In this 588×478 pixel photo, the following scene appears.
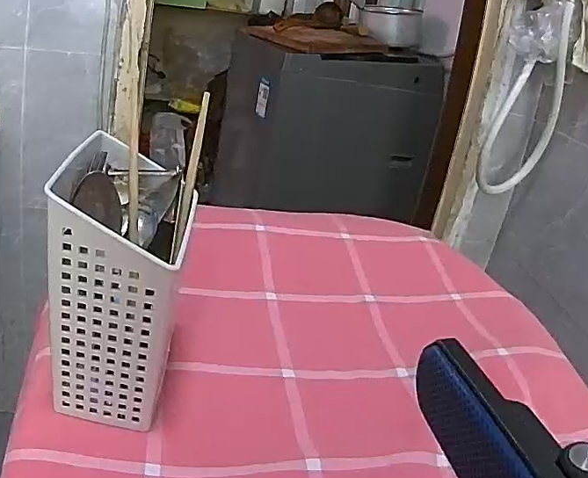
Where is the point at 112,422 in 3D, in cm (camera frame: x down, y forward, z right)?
(12.7, 33.8, -11.8)

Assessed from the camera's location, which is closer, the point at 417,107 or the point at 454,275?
the point at 454,275

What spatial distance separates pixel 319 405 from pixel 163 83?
1917 mm

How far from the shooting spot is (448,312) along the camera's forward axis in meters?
0.551

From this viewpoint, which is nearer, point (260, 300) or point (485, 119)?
point (260, 300)

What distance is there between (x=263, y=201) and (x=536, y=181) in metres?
0.711

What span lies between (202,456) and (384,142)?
1238 millimetres

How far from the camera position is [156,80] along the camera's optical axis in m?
2.079

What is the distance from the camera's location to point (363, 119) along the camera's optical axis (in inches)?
55.63

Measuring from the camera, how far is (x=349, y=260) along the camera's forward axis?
60.2 cm

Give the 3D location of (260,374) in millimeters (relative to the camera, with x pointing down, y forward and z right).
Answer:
(109, 427, -24)

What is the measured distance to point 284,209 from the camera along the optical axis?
4.839 ft

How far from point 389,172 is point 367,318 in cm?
104.1

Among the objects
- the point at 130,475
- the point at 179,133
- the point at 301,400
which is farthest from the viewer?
the point at 179,133

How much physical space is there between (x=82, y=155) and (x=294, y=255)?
0.998 ft

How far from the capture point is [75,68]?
0.832m

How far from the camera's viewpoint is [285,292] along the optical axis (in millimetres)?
539

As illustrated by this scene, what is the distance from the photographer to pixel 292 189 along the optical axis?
144.9 centimetres

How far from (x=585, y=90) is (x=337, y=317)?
2.479 feet

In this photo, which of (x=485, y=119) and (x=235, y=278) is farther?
(x=485, y=119)

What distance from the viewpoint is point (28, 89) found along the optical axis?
0.825m

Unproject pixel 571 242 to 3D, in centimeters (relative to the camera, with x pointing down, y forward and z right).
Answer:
(1.9, 96.7, 55.0)

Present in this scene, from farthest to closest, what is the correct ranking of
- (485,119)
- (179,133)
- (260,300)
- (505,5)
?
1. (179,133)
2. (485,119)
3. (505,5)
4. (260,300)
